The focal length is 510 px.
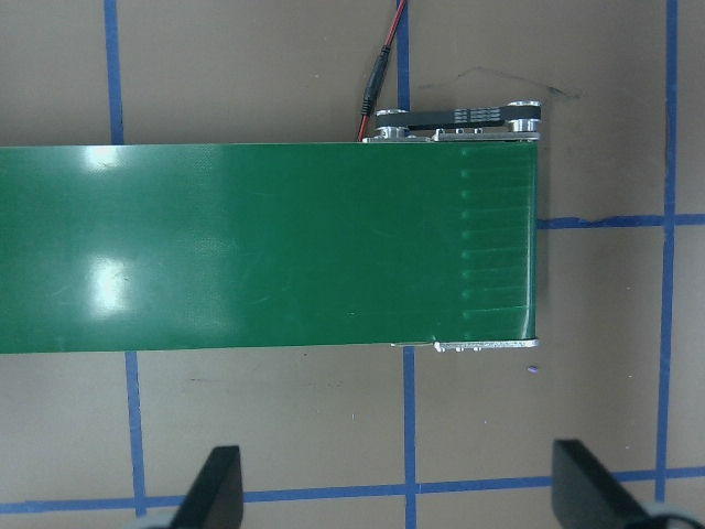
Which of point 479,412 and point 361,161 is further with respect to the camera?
point 479,412

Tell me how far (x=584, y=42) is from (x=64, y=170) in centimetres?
43.0

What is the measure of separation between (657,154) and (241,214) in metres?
0.36

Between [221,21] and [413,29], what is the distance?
0.16 m

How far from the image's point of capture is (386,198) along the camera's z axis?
1.225 feet

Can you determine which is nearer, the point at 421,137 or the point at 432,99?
the point at 421,137

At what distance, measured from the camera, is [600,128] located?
0.45 meters

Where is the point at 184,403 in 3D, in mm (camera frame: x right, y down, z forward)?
(-153, 125, 453)

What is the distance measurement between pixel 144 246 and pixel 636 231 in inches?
16.33

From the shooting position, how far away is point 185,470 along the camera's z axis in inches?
18.07

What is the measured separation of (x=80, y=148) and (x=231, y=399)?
9.41 inches

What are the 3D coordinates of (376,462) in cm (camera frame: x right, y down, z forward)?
(1.8, 18.2, 46.7)

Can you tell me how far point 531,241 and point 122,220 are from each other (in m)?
0.30

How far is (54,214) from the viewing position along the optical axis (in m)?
0.36

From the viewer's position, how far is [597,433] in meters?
0.47

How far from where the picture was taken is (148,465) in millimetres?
457

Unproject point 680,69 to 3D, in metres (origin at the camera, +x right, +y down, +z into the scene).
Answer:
(0.284, -0.171, 0.445)

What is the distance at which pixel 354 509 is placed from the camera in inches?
18.53

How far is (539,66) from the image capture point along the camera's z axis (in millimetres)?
439

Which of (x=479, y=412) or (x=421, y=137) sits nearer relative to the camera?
(x=421, y=137)

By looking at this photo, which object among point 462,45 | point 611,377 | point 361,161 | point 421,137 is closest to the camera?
point 361,161

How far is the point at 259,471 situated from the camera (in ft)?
1.52

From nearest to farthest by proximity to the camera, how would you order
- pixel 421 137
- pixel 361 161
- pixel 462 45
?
pixel 361 161, pixel 421 137, pixel 462 45
